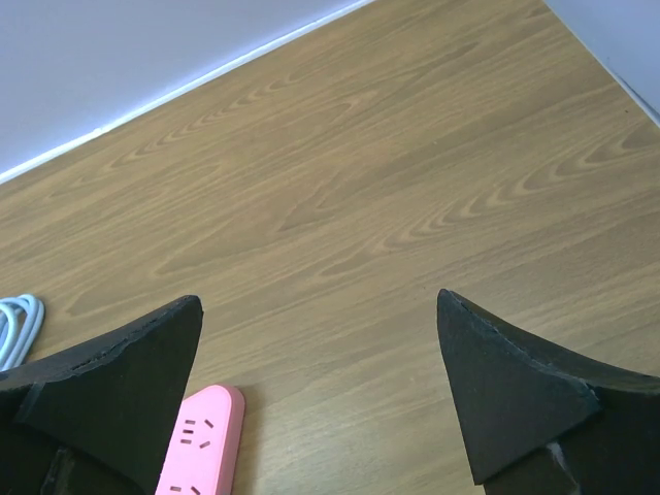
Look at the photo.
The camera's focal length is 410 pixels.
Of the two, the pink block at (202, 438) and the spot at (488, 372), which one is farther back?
The pink block at (202, 438)
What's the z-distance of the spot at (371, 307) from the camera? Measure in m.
0.318 m
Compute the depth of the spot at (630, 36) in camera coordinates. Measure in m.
0.337 m
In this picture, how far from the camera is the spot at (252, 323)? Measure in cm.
34.3 cm
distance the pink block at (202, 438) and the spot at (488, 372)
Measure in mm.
243 mm
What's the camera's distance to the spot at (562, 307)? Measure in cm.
27.7 cm
